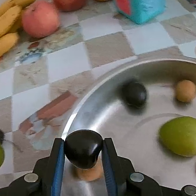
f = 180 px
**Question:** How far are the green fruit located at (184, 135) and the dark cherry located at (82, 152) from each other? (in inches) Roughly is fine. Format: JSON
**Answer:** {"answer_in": 4}

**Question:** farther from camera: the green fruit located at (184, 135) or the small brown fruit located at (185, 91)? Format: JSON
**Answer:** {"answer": "small brown fruit"}

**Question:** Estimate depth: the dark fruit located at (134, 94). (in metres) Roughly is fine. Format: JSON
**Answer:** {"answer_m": 0.20}

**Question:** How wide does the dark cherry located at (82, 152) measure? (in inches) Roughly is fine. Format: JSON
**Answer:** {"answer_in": 1}

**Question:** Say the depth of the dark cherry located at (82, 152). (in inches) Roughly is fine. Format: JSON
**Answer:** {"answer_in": 4}

